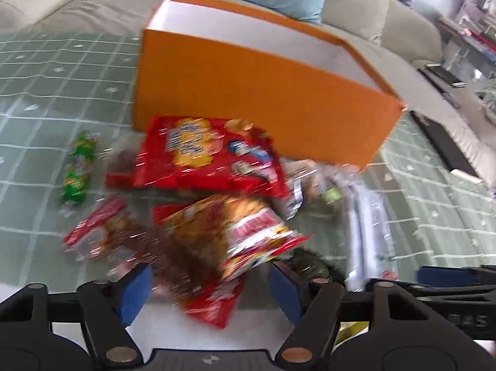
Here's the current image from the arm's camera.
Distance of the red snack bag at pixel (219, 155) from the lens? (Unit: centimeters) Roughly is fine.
24 cm from the camera.

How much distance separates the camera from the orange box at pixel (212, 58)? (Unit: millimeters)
It's roughly 242 mm from the lens.

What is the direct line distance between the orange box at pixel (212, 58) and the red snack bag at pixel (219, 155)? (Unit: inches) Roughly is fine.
I'd say 4 in.

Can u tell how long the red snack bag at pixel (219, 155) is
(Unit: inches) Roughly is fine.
Roughly 5 in at its longest.

